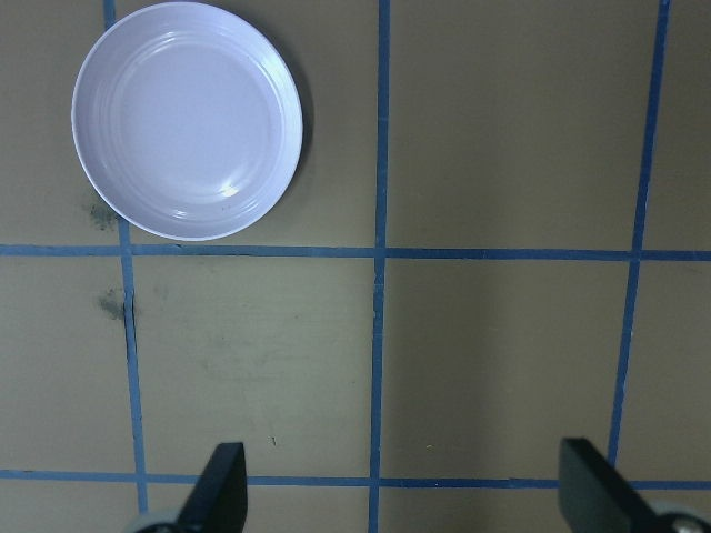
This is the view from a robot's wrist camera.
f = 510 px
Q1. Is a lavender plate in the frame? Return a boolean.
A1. True

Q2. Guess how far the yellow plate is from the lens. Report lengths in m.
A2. No yellow plate visible.

